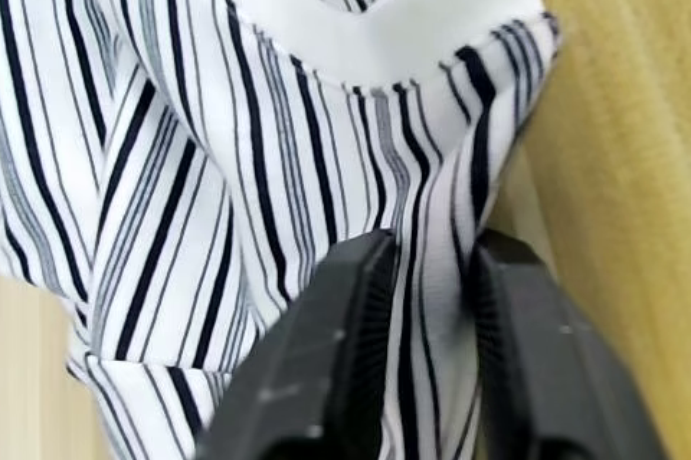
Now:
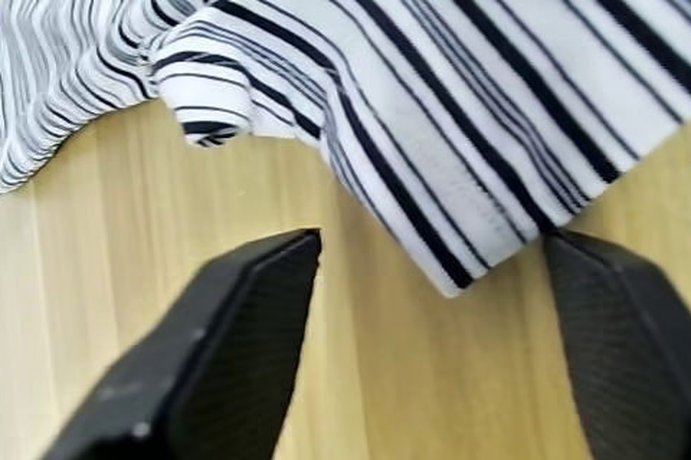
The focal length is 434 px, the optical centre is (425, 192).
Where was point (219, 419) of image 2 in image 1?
on the gripper
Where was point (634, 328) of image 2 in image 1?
on the gripper
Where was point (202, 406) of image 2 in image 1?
on the gripper
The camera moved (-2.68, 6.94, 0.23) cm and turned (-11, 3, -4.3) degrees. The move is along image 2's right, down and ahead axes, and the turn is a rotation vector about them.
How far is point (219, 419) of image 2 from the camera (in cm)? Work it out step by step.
In image 1: it moves with the camera, so can't triangulate
Depth ≈ 6.0 cm
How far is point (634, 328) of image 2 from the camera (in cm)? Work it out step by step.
In image 1: it moves with the camera, so can't triangulate
Depth ≈ 6.2 cm
